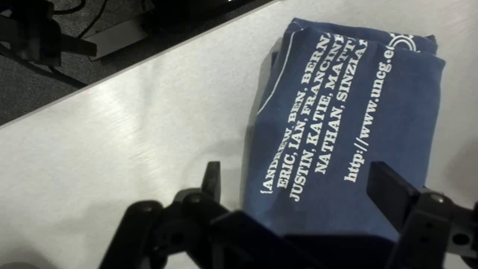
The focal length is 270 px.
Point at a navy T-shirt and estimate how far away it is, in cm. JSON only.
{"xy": [347, 113], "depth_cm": 24.9}
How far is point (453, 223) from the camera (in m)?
0.10
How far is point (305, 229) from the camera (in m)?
0.27
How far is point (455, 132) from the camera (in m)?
0.31
